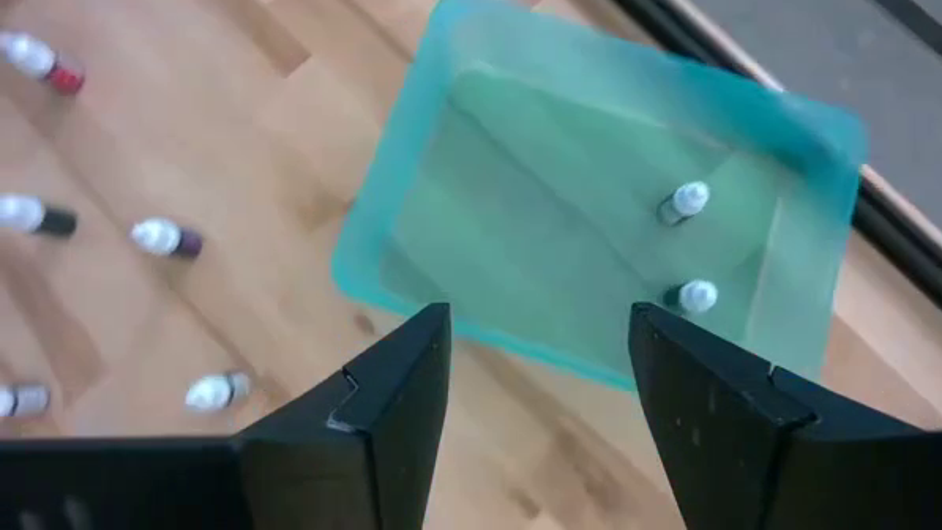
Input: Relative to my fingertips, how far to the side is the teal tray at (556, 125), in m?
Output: right 0.025
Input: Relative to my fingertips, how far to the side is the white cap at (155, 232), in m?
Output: left 0.206
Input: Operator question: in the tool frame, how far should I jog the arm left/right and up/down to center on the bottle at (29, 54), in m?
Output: left 0.297; up 0.054
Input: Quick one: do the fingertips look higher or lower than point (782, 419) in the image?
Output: Higher.
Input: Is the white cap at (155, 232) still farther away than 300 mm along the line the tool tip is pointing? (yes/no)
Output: No.
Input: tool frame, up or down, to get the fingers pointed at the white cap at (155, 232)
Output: down
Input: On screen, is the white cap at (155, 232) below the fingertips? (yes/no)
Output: No.
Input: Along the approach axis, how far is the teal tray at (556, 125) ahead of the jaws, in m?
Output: 0.260
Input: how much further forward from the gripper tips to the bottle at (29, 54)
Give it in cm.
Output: 23.1
